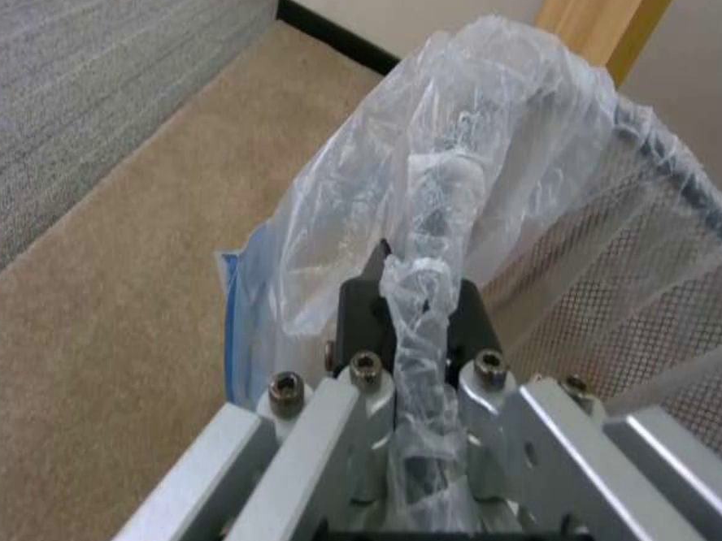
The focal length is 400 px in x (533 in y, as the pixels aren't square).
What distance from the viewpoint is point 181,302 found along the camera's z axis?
0.494m

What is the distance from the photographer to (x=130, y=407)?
1.335 ft

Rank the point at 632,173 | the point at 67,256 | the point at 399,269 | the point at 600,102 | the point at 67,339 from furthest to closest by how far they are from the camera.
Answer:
1. the point at 67,256
2. the point at 67,339
3. the point at 632,173
4. the point at 600,102
5. the point at 399,269

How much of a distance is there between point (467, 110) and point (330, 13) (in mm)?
1041

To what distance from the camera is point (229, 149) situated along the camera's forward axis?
69.7cm

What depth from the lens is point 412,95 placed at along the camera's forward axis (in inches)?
5.46

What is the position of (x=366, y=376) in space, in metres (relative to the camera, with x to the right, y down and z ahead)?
(0.001, 0.019, 0.093)

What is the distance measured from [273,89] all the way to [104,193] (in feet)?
1.352

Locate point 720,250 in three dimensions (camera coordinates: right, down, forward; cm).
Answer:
(16.3, -0.7, 17.5)

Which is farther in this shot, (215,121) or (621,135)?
(215,121)

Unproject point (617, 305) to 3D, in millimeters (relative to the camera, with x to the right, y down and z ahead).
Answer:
(134, 13, 202)

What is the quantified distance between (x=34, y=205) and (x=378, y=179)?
1.859ft

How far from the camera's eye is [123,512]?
35.4 centimetres

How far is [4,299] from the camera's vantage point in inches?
16.94

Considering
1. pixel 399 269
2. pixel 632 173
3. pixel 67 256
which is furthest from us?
pixel 67 256

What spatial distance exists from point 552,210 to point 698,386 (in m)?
0.112

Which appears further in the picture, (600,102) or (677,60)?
(677,60)

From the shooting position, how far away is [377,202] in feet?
0.448

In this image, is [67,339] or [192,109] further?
[192,109]

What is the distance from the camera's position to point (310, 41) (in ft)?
3.507

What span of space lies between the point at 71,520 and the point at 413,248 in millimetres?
387

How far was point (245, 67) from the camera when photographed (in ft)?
2.887

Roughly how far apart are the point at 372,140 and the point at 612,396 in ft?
0.579
